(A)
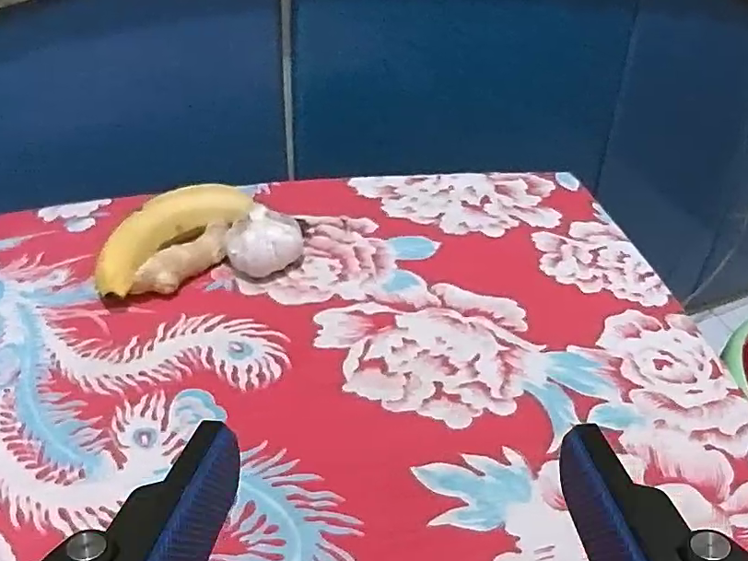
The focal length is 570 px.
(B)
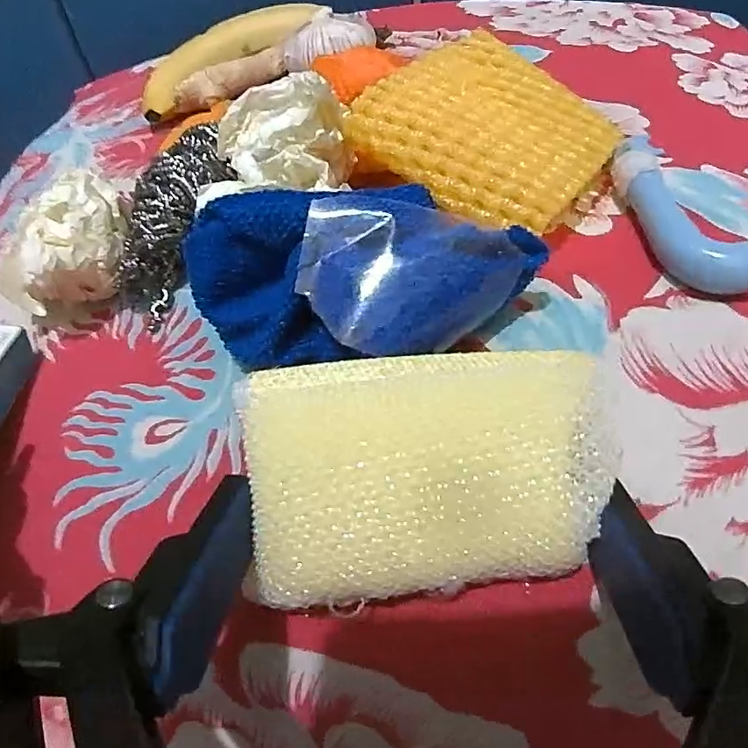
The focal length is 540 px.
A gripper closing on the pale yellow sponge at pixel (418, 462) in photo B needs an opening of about five centimetres.
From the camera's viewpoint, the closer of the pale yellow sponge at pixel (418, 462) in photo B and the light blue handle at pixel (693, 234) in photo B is the pale yellow sponge.
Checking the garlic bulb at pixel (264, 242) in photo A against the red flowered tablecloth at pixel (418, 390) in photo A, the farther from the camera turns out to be the garlic bulb.
